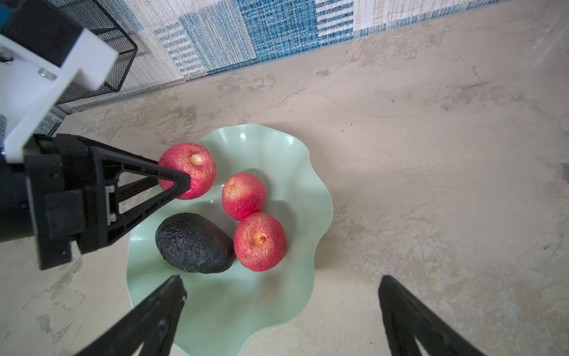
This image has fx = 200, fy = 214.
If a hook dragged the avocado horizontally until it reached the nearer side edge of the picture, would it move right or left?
Left
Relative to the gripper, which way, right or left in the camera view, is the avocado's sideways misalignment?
Left
